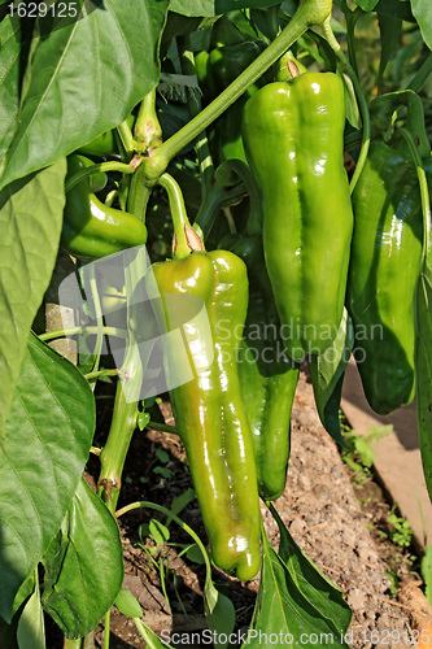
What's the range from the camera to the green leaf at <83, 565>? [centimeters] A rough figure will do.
Approximately 42 centimeters
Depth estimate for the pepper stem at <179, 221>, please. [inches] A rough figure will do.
Approximately 16 inches
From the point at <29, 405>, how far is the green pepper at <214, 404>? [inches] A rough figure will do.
Approximately 3 inches
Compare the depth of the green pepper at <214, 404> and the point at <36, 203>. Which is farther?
The green pepper at <214, 404>
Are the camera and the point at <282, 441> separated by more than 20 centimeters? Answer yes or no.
Yes
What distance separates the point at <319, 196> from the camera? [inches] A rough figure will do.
Approximately 15 inches
